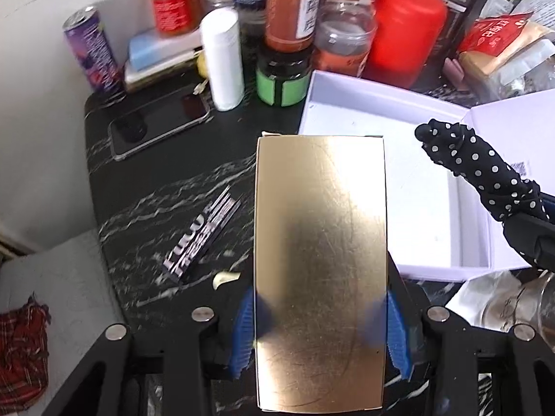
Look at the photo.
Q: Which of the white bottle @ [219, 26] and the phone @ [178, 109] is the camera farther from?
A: The phone, it's more distant.
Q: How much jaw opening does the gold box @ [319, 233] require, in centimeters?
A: Looks like 4.2 centimeters.
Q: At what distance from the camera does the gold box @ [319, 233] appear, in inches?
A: It's roughly 3.7 inches from the lens.
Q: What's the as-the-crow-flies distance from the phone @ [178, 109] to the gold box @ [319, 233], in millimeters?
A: approx 354 millimeters
